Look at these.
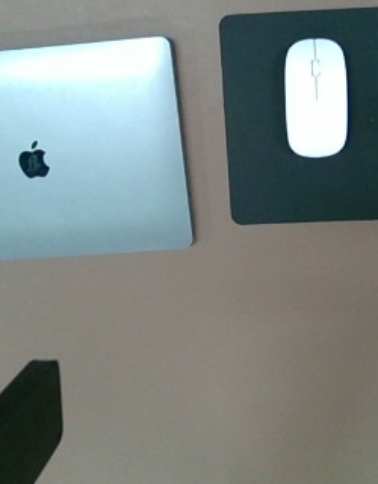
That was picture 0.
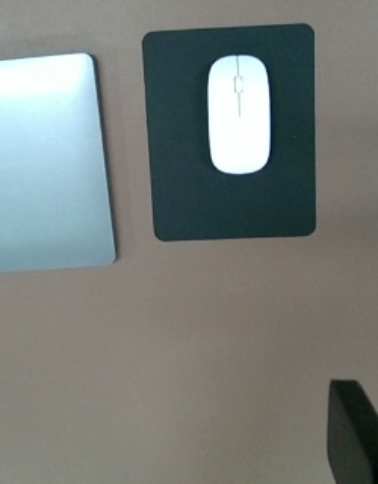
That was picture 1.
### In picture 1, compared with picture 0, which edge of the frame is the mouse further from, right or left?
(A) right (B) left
(A) right

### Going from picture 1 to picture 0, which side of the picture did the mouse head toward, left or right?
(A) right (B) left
(A) right

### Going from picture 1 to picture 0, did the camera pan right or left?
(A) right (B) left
(B) left

